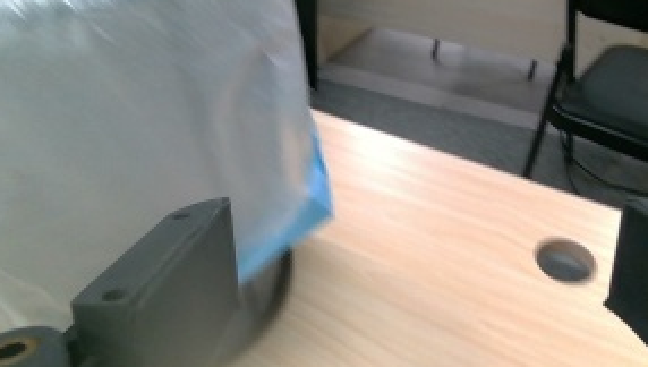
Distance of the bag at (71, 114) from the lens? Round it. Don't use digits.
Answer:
eight inches
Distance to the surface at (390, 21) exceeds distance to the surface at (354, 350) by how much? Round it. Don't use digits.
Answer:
fifty-six inches
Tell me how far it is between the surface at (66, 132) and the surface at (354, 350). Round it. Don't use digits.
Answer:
ten inches
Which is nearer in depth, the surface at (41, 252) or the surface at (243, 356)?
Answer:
the surface at (41, 252)
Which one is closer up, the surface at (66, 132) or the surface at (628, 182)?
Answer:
the surface at (66, 132)
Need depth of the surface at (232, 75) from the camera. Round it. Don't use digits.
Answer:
nine inches
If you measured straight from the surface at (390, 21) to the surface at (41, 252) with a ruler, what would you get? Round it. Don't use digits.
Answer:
sixty-eight inches
